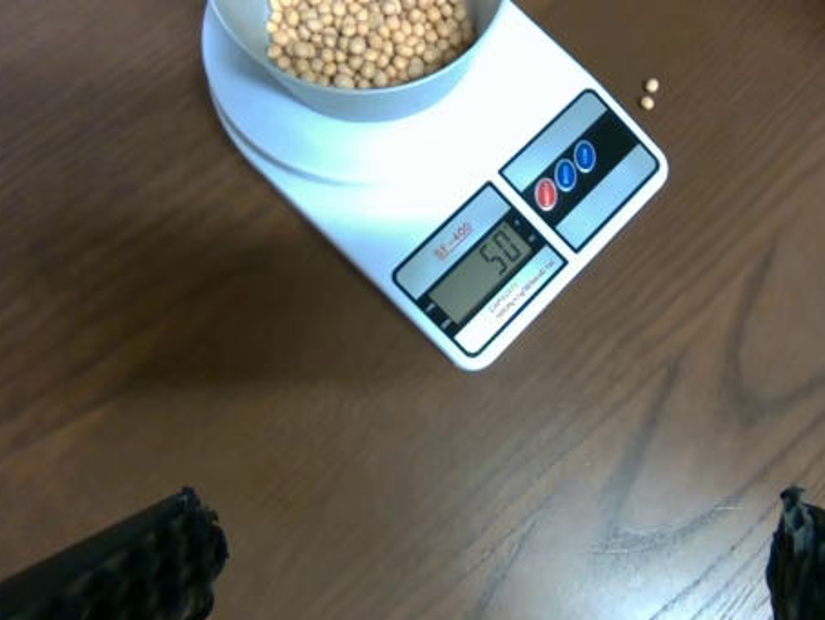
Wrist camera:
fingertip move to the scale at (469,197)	0.014 meters left, 0.004 meters up, 0.209 meters forward.
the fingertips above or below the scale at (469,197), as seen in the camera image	Below.
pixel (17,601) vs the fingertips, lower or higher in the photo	Lower.
